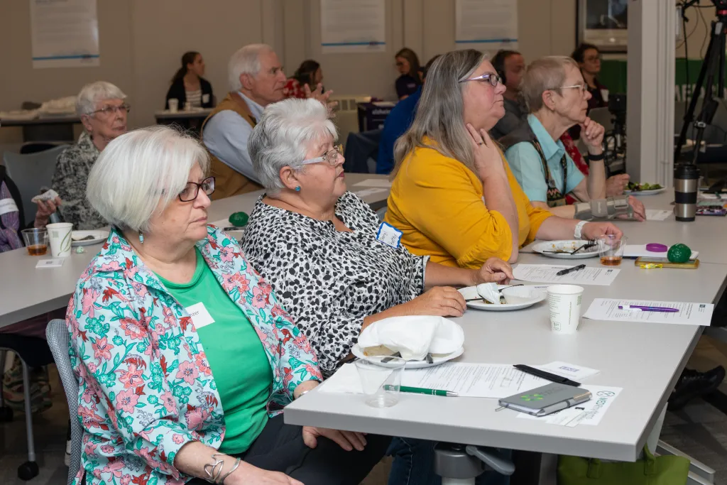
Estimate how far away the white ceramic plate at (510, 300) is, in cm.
212.3
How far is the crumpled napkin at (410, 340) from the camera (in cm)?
168.4
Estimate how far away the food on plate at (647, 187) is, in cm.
412.9
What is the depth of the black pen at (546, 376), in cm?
155.3
